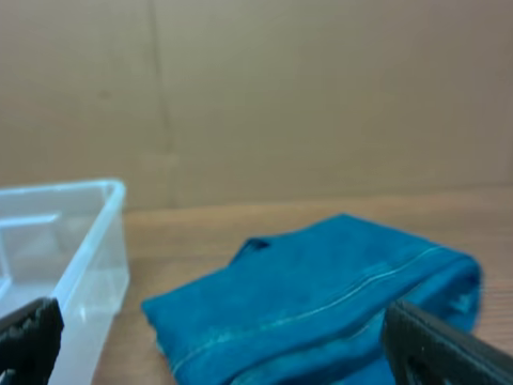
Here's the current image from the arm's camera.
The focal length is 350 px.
Per the end effector's camera, does it need to go up or down to point at the denim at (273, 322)? Use a full sentence.
Judging by the wrist camera, the tool tip reaches alignment with the denim by moving down.
Should you shift left or right to be lined up with the denim? Use a full sentence.
In the photo, the denim is found to the right of the gripper.
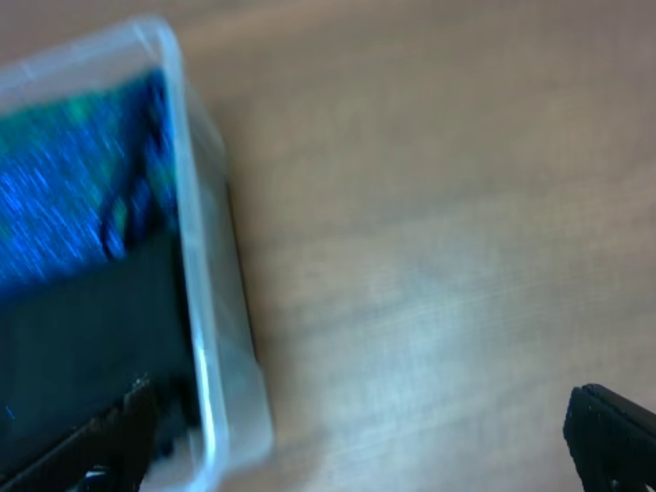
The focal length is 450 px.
Should you shift left or right to be lined up with the black garment at (34, 364)? Use a full sentence.
In the photo, the black garment at (34, 364) is found to the left of the gripper.
